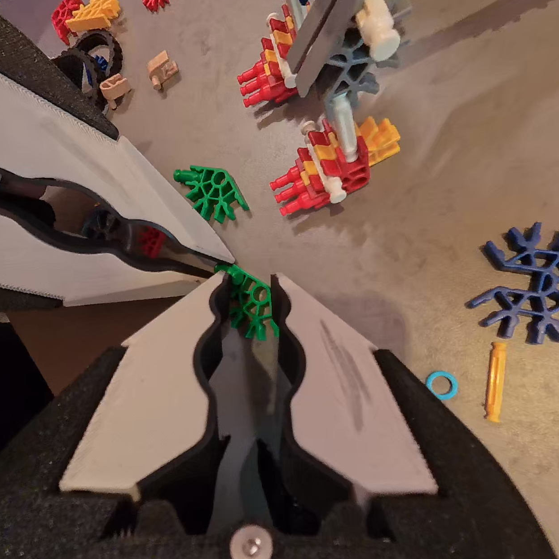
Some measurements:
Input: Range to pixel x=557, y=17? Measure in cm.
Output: That's 14.1 centimeters.
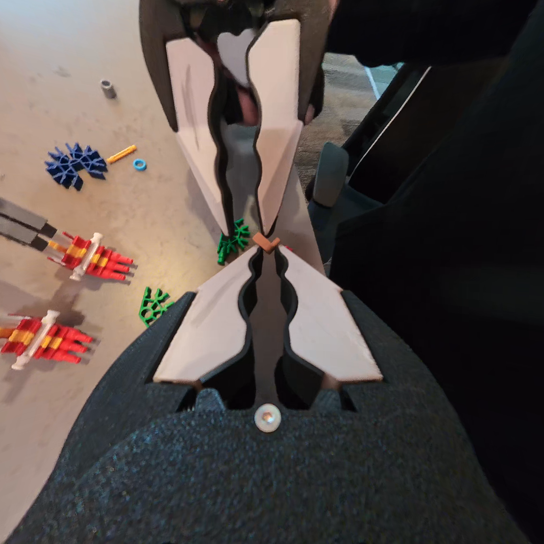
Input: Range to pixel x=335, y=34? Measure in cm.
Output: That's 19.3 centimeters.
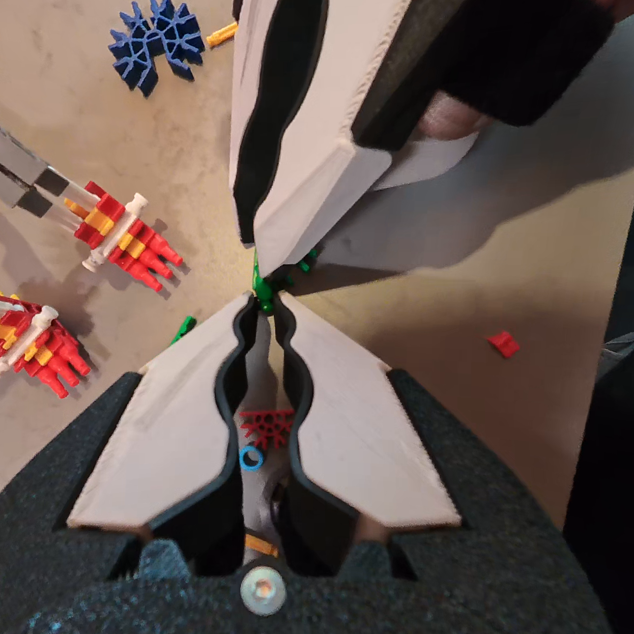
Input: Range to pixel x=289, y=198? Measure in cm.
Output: That's 10.8 centimeters.
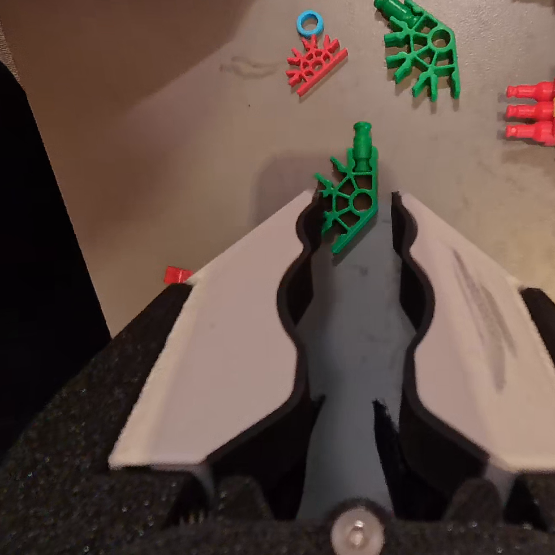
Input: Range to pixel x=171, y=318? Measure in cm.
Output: That's 9.2 centimeters.
